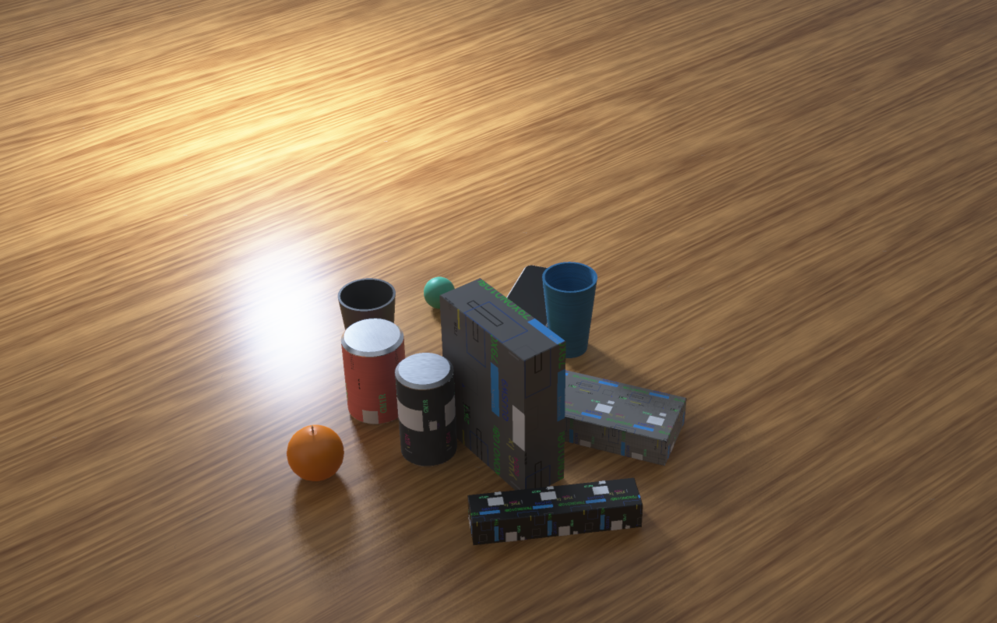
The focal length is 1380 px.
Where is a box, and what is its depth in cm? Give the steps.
Pixel: (554, 511)
Opposite edges: (469, 520), (641, 502)
Size in the image = sqrt((641 - 469)^2 + (520 - 502)^2) = 173 px
True size: about 18.7 cm
Depth = focal length * true size / size in the image = 1380 * 18.7 / 173 = 149.2 cm
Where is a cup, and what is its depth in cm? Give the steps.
Pixel: (570, 304)
Opposite edges: (569, 262), (569, 357)
Size in the image = 357 - 262 = 95 px
True size: about 12.2 cm
Depth = focal length * true size / size in the image = 1380 * 12.2 / 95 = 177.2 cm
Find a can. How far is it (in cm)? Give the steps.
Pixel: (372, 369)
Opposite edges: (373, 318), (373, 424)
Size in the image = 424 - 318 = 106 px
True size: about 12.6 cm
Depth = focal length * true size / size in the image = 1380 * 12.6 / 106 = 164.0 cm
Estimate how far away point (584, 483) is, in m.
1.52
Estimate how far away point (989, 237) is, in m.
1.97
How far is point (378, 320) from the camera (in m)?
1.65
